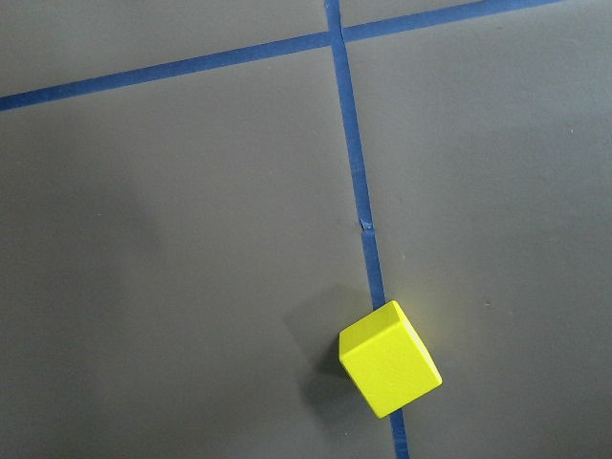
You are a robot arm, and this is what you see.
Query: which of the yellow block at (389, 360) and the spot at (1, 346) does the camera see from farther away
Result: spot at (1, 346)
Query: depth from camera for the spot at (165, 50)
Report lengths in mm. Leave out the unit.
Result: 313
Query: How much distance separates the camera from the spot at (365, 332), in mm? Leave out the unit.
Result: 296
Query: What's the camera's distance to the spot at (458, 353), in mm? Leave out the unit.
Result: 326
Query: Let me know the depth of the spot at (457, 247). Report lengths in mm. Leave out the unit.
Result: 317
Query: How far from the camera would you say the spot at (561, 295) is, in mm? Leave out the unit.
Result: 316
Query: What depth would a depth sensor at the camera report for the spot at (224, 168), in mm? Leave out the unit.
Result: 320
